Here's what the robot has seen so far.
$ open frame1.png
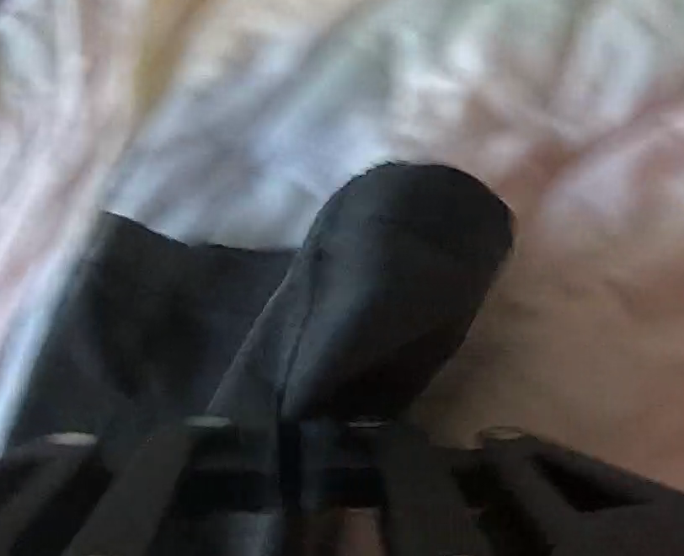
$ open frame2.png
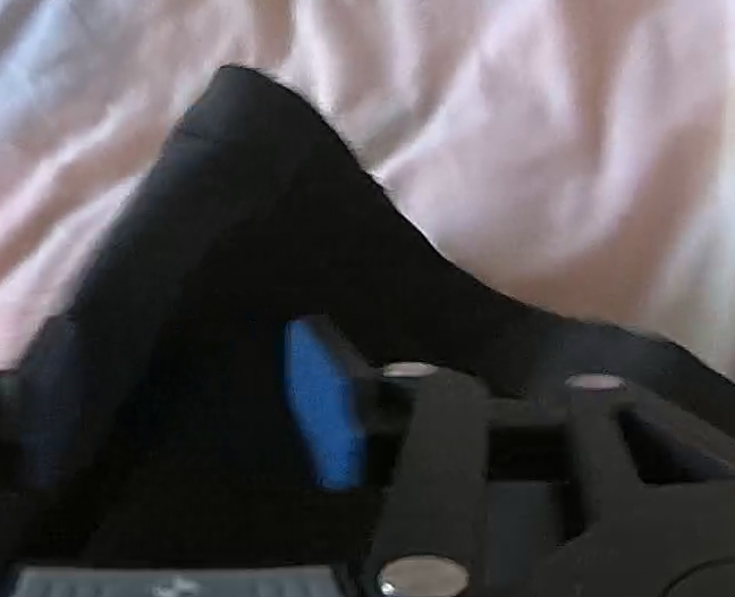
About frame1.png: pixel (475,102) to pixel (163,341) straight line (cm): 14.6
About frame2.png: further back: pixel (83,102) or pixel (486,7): pixel (83,102)
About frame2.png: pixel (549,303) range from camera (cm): 23.8
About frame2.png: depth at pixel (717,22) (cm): 24.8
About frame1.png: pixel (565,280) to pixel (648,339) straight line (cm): 3.1
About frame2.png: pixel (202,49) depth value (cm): 33.7
